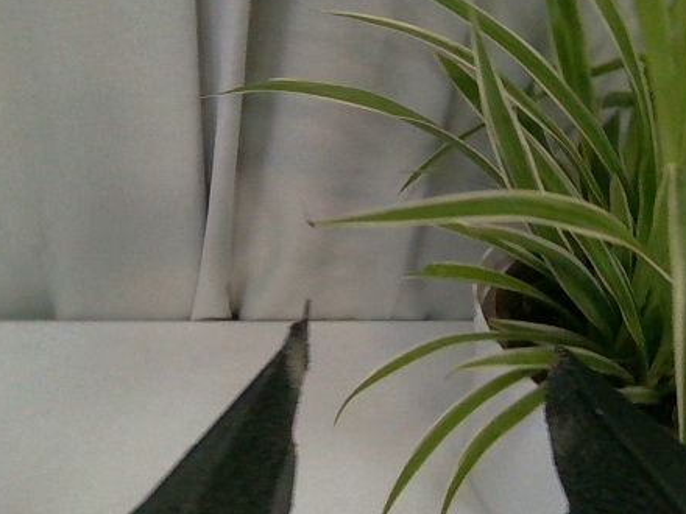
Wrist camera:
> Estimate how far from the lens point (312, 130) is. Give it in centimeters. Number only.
39.9
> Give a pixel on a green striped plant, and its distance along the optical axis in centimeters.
(640, 293), 29.7 centimetres
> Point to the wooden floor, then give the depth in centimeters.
Not in frame
